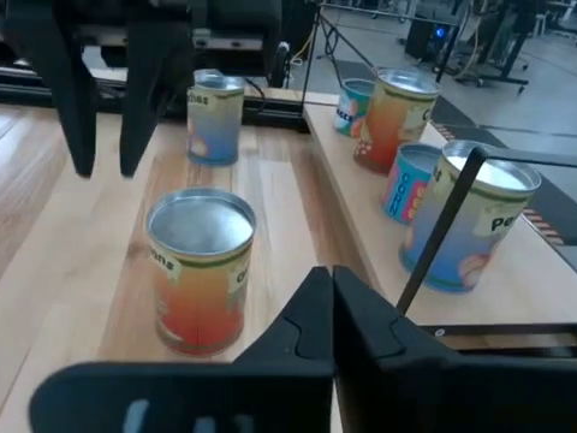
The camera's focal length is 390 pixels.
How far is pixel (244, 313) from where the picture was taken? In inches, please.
12.4 in
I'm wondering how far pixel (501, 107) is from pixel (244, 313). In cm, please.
379.1 cm
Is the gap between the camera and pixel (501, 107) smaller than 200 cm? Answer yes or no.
no
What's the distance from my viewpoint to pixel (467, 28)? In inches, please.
157.0 in
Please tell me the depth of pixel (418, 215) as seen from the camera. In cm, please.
30.7 cm
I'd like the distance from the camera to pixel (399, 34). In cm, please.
457.1 cm
